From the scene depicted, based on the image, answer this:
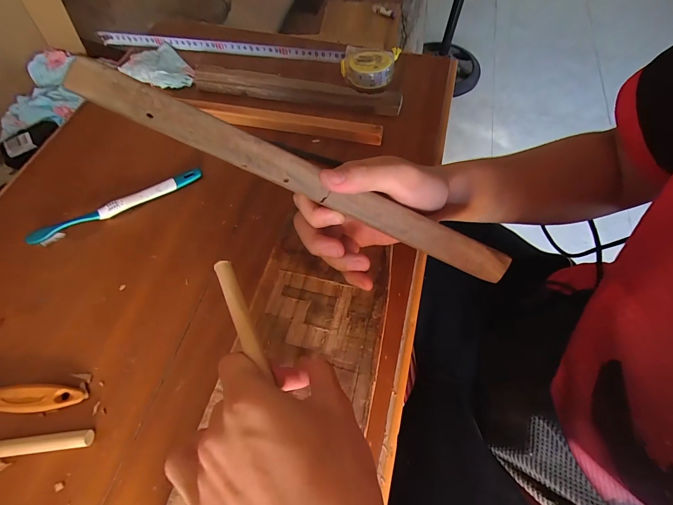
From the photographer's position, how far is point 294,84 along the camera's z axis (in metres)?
0.41

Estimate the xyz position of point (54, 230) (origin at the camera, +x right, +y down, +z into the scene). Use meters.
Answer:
(-0.303, -0.024, 0.331)

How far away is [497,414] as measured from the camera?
13.16 inches

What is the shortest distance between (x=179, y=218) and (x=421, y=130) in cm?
32.1

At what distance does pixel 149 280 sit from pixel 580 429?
0.40 meters

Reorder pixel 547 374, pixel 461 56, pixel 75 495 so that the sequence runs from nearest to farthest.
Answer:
pixel 75 495, pixel 547 374, pixel 461 56

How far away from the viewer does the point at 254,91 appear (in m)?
0.43

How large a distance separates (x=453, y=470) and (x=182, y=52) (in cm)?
69.1

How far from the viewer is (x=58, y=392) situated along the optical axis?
0.865ft

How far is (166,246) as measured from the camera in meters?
0.33

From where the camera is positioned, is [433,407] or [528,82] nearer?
[433,407]

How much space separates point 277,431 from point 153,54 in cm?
56.0

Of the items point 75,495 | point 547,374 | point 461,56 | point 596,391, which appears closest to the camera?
point 596,391

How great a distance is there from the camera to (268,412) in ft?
0.49

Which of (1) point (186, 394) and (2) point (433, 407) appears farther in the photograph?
(2) point (433, 407)

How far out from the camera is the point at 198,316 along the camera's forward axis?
29.7 centimetres

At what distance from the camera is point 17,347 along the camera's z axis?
0.946 feet

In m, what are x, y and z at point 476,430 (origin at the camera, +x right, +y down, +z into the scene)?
(0.156, 0.200, 0.344)

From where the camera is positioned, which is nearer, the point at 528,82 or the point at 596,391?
the point at 596,391

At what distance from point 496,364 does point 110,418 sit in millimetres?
387

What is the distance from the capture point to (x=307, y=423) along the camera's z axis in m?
0.15

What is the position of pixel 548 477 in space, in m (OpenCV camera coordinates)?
(0.201, 0.214, 0.292)
